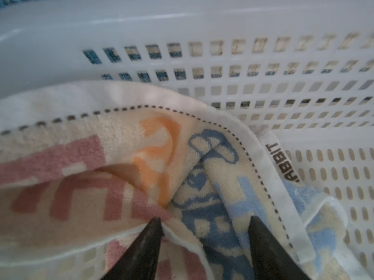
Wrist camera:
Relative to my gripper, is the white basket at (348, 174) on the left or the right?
Right
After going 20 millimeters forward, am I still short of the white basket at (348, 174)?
Yes
